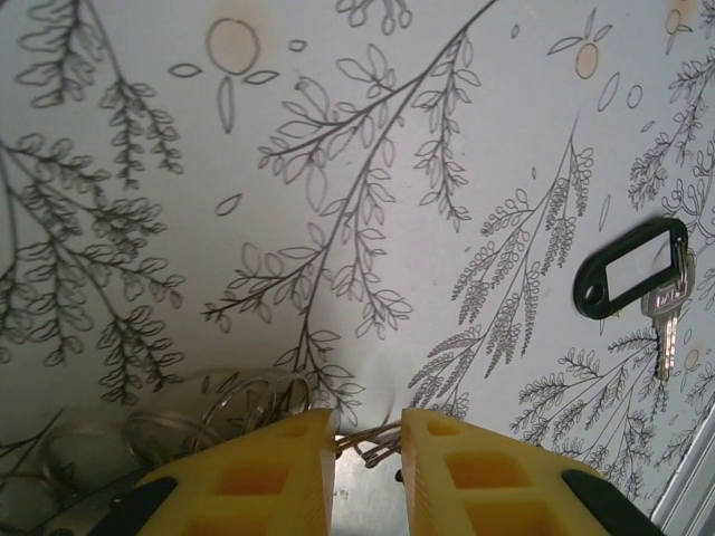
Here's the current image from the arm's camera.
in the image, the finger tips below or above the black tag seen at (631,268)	below
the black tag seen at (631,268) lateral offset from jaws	right 8.5 centimeters
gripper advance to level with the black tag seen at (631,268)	5.7 centimeters
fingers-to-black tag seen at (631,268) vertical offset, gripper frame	up 1.1 centimeters
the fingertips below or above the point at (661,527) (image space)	above
